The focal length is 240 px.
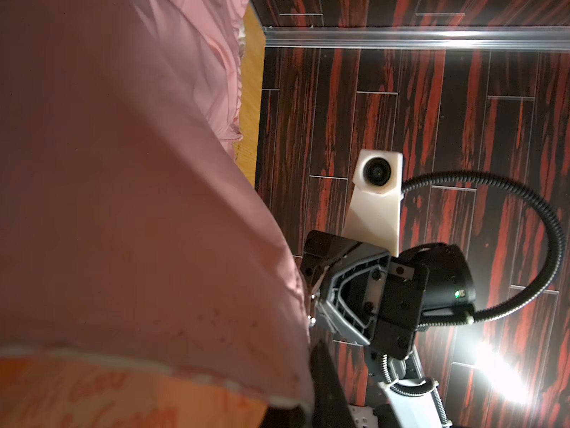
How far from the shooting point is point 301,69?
69.5 cm

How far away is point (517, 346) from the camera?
1.916 ft

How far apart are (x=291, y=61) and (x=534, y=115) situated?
65.0 centimetres

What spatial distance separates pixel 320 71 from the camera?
682 mm

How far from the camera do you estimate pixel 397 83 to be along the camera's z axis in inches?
24.93

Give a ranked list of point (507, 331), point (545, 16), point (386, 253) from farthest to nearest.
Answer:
1. point (507, 331)
2. point (545, 16)
3. point (386, 253)

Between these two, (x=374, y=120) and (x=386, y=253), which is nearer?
(x=386, y=253)

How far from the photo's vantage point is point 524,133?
563mm

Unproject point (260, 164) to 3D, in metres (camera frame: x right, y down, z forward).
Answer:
(-0.069, -0.136, 0.735)

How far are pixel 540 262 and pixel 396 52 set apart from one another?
63.9 cm

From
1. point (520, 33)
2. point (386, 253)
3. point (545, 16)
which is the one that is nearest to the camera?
point (386, 253)

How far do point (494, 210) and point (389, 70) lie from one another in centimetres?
44.9

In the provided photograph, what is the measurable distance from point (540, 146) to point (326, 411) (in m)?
0.83

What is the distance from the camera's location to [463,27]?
0.56m

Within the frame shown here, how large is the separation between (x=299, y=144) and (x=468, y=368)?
757 mm

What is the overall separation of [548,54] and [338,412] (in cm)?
91.5

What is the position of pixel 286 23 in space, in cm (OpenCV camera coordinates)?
(0.7, -47.8, 65.6)

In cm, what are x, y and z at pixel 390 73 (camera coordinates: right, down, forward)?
(29.1, -35.8, 63.7)

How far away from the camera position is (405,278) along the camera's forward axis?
0.585ft

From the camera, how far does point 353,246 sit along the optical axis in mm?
181

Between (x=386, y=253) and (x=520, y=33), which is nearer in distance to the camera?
(x=386, y=253)

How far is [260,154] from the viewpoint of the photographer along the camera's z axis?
0.73 metres

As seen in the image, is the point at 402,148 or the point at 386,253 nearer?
the point at 386,253
